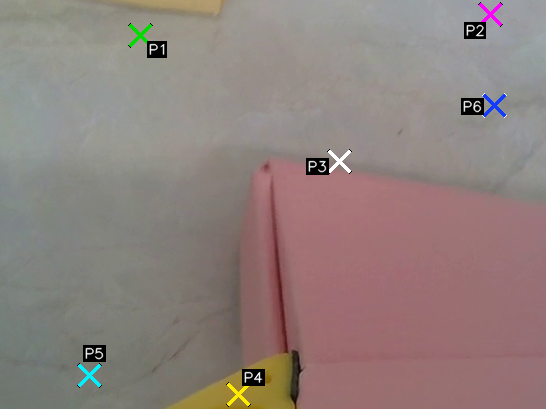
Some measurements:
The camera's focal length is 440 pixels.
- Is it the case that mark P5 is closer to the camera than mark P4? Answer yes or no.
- no
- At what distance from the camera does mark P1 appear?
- around 20.2 cm
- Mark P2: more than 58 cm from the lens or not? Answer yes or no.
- no
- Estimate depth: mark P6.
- around 25.2 cm
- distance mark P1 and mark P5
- around 14.4 cm
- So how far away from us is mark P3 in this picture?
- around 20.8 cm
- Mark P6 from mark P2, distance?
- around 7.4 cm
